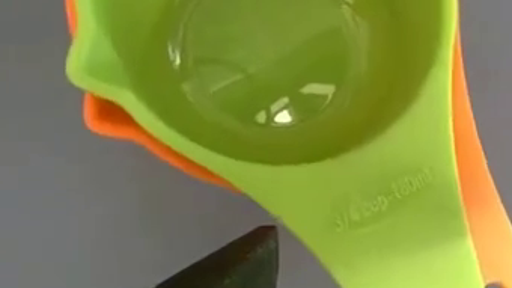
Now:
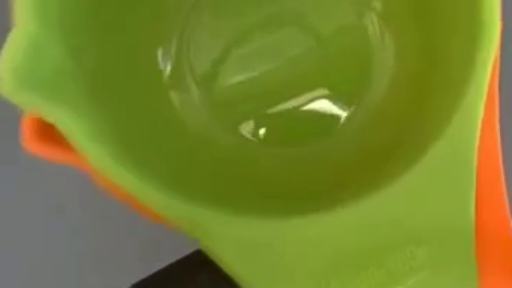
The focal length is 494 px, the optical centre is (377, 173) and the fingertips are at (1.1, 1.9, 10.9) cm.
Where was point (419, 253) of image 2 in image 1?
[416, 180]
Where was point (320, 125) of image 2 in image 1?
[309, 105]
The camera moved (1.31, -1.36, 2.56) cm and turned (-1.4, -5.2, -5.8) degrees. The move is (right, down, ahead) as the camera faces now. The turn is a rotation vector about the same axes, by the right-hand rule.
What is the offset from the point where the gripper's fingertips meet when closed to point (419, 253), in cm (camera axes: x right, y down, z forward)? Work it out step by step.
Match in image 1: (416, 180)
Lens distortion: small
Corrected for the turn = (416, 180) rotated by (1.4, 5.2, 5.8) degrees = (461, 174)
Disparity in y = 174 - 253 = -79 px
Pixels from centre = 174 - 173 = 1 px
Depth = (focal length · move down - pixels from centre · move ahead) / disparity = (494 · (-1.36) - 1 · 2.56) / (-79) = (-671.84 - 2.56) / (-79) = -674.4 / (-79) = 8.5 cm
Right of the camera = (x - centre x) · depth / focal length = (419 - 377) · 8.5 / 494 = 0.7 cm
Down from the camera = (y - centre y) · depth / focal length = (253 - 173) · 8.5 / 494 = 1.4 cm
From the fingertips = (right, down, depth) - fingertips = (0.7, 1.4, 8.5) - (1.1, 1.9, 10.9) = (-0.4, -0.5, -2.4) cm
If I closed now, would that point be between the fingertips? maybe
